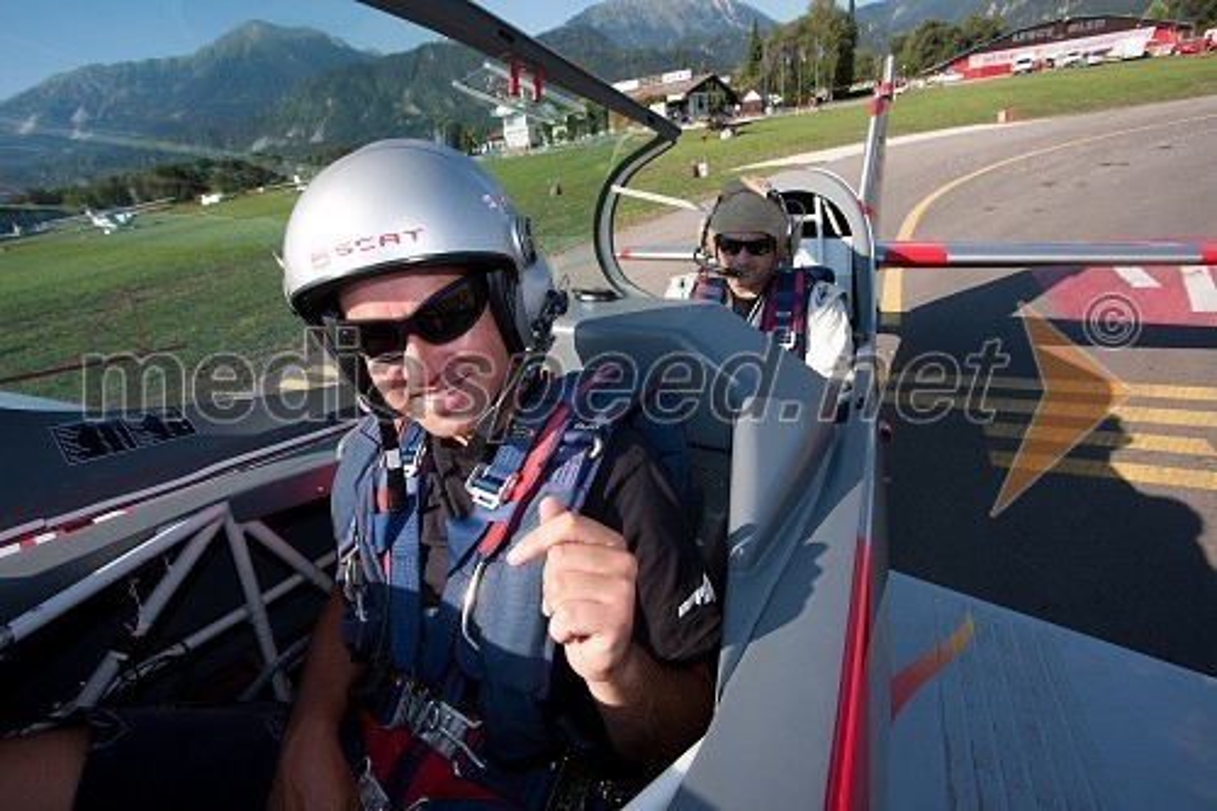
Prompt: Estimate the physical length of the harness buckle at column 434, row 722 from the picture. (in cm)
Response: 12.0

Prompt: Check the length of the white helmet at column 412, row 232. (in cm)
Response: 25.9

